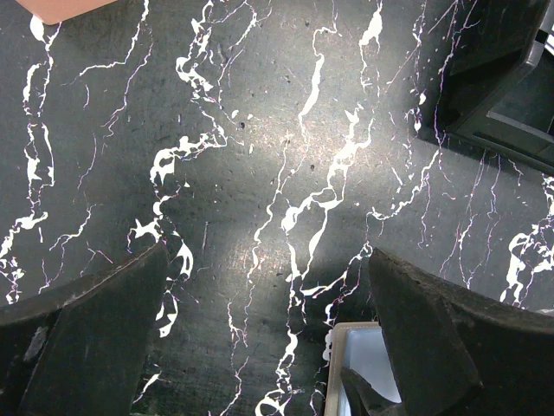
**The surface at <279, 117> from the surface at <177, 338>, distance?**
0.194 m

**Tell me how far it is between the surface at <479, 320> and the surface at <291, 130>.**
0.214 m

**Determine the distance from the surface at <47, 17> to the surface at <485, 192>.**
0.364 m

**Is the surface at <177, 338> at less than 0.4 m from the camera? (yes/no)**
yes

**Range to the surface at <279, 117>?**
0.263 m

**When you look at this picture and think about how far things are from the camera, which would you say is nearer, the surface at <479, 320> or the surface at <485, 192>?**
the surface at <479, 320>

